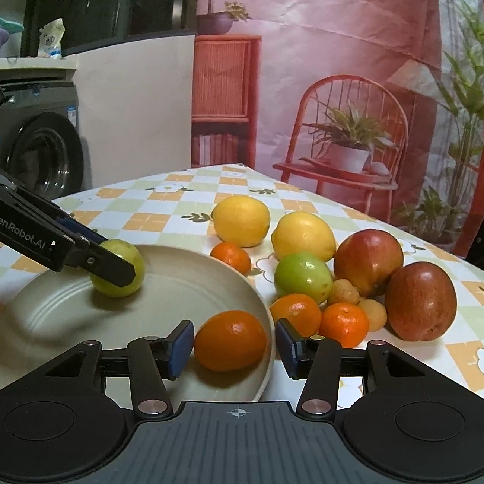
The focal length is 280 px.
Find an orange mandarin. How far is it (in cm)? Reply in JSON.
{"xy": [230, 340], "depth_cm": 12.8}
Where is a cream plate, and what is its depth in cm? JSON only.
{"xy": [61, 320], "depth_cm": 18.2}
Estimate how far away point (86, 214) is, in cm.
36.7
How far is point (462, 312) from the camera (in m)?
0.220
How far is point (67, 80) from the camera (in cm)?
93.3
